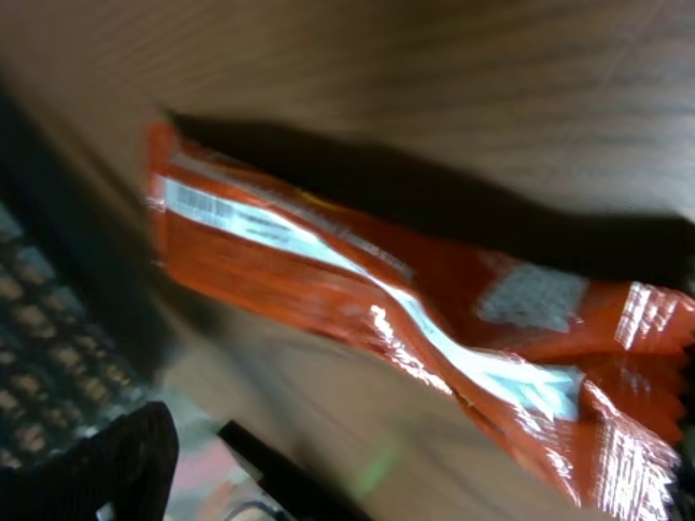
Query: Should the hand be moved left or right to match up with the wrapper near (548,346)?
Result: right
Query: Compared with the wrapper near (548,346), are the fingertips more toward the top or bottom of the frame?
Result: bottom
